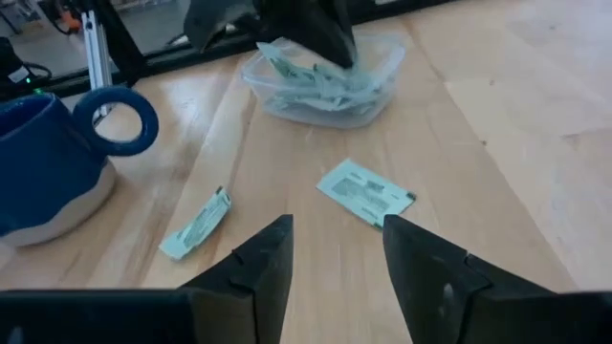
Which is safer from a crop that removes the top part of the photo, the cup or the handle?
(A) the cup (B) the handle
A
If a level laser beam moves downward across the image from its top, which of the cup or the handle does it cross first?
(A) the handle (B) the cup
A
